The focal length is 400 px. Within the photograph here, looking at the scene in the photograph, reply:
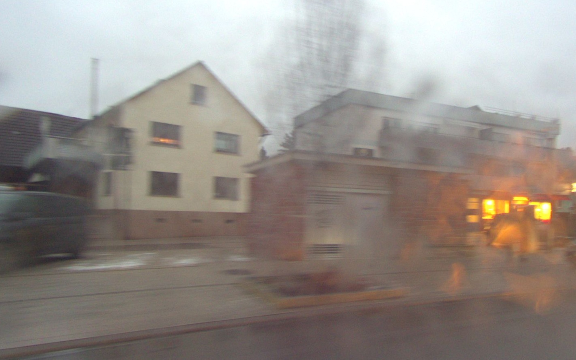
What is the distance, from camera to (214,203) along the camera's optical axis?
79.9 feet

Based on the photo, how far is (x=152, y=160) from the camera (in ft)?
72.9

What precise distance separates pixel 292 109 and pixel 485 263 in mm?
7516

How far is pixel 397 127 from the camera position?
3034 cm

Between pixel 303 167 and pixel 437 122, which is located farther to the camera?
pixel 437 122

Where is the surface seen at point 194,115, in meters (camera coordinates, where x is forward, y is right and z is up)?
(23.86, -5.53, 3.63)

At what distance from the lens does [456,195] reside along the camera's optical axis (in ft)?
44.8

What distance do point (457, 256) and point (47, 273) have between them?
37.6 ft

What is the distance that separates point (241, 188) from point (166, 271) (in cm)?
1711

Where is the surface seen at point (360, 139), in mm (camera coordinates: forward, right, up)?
(30702, 5510, 2920)

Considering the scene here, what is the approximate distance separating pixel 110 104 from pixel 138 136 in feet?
7.01

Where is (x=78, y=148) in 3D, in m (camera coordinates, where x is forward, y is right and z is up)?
(23.15, -12.04, 1.70)

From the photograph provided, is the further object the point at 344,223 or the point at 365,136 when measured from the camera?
the point at 365,136

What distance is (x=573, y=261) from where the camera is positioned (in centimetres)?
1099

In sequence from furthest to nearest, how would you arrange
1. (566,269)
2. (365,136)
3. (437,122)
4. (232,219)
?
1. (437,122)
2. (365,136)
3. (232,219)
4. (566,269)

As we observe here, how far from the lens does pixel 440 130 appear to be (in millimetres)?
33879

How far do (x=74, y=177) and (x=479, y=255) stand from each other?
24104mm

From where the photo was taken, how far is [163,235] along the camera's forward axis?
72.9 ft

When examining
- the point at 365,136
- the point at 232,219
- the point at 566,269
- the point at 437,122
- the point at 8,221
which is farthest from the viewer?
the point at 437,122

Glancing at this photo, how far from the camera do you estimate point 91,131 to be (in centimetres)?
2540

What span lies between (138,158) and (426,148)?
22.7 meters

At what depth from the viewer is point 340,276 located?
7282 millimetres

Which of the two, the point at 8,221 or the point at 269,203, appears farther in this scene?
the point at 269,203
